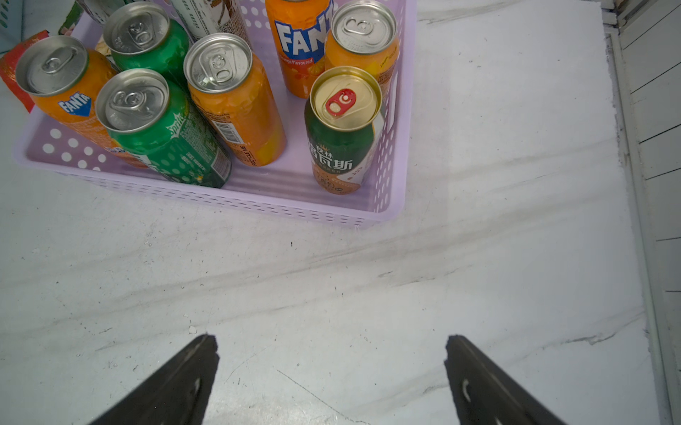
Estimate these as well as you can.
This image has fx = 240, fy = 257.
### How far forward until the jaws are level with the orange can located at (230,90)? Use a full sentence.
To be level with the orange can located at (230,90), the gripper must still advance 14 cm.

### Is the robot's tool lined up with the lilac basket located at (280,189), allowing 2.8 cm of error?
nope

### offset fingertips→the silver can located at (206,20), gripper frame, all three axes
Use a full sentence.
The fingertips will meet the silver can located at (206,20) after a gripper-frame move of 11 cm to the left, 14 cm up and 20 cm forward.

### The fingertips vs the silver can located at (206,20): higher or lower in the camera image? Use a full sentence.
In the camera image, the fingertips appear lower than the silver can located at (206,20).

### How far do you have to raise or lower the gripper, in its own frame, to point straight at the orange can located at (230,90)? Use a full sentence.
In the end effector frame, the vertical misalignment between the approach axis and the orange can located at (230,90) is 8 cm up.

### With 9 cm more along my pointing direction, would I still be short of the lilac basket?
yep

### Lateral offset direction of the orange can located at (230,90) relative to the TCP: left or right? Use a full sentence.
The lateral correction needed for the orange can located at (230,90) is to the left.

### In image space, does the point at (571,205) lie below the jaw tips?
Nope.

